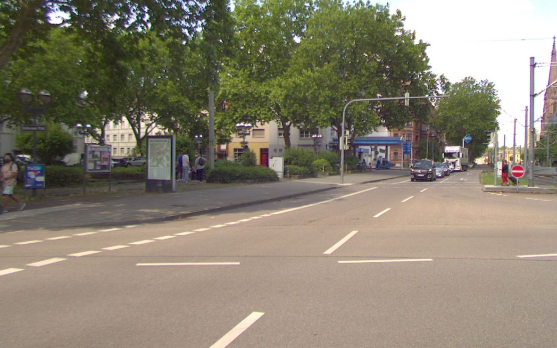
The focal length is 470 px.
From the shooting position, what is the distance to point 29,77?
48.1 metres

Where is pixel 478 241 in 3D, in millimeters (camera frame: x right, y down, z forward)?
(3732, 1223, 8558)

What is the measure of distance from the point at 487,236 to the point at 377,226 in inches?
104

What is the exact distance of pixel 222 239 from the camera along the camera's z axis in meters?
9.24

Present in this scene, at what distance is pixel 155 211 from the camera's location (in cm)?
1420

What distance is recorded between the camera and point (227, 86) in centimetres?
5503

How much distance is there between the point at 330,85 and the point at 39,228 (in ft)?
143

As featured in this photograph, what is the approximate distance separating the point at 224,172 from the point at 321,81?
23529 mm

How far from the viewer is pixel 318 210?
50.2ft

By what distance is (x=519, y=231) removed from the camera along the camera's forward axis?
982cm

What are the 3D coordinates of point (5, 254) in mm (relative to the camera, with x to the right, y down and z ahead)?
(-4303, 1232, 7739)

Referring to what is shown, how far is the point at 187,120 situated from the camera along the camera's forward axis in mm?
60597

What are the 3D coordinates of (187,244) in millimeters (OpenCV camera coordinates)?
(-1647, 1231, 8686)

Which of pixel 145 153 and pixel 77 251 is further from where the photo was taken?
pixel 145 153

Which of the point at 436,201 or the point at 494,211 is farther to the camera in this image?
the point at 436,201

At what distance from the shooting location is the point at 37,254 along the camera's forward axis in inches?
301

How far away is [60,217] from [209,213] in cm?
414

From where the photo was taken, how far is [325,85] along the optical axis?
1920 inches

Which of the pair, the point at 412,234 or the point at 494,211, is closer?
the point at 412,234

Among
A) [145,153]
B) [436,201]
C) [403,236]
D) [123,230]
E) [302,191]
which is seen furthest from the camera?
[302,191]

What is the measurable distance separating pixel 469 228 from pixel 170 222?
7397 millimetres

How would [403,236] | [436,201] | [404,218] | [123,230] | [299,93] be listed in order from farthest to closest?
[299,93], [436,201], [404,218], [123,230], [403,236]

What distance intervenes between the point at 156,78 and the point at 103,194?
141 ft
